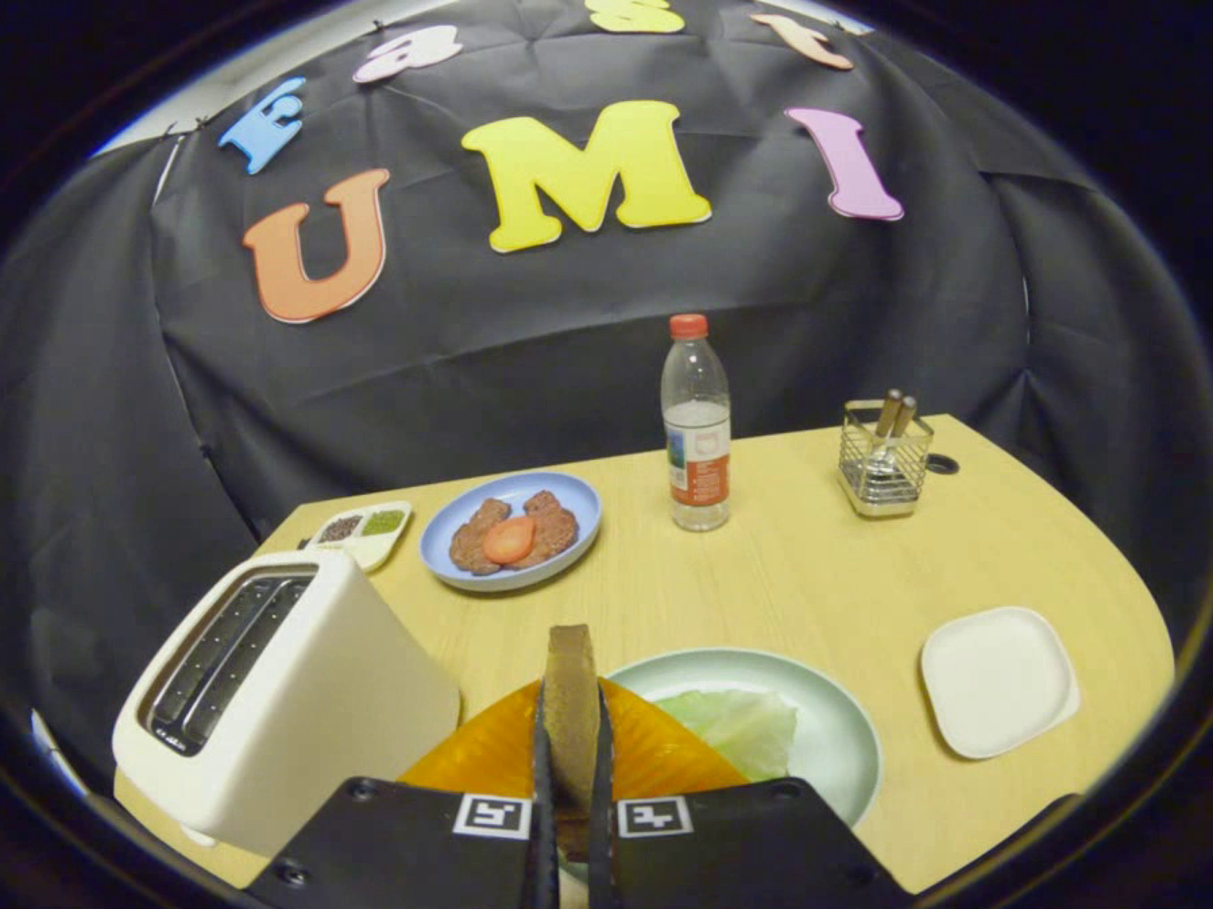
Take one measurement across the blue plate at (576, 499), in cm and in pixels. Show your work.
Actual span ≈ 21.4 cm
Edges: (427, 567), (600, 498)
Span in the image = √((600 - 427)² + (567 - 498)²) = 186 px
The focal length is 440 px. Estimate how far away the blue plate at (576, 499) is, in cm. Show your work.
Distance from the camera = focal length × actual span / span in the image = 440 × 21.4 / 186 = 50.6 cm
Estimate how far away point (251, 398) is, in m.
0.657
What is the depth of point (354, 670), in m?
0.177
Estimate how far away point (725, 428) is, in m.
0.384
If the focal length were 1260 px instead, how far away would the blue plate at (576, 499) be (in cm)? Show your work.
Distance from the camera = focal length × actual span / span in the image = 1260 × 21.4 / 186 = 145.0 cm
